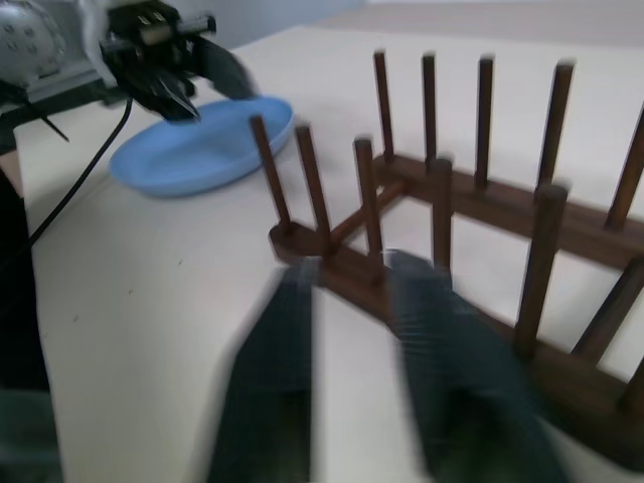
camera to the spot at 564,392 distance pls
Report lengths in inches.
5.7 inches
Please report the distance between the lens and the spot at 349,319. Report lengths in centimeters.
21.1 centimeters
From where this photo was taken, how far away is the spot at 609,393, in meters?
0.144 meters
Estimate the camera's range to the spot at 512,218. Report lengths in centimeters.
23.6 centimeters
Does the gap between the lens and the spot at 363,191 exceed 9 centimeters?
yep
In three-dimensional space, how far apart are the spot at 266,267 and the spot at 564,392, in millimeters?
172 millimeters
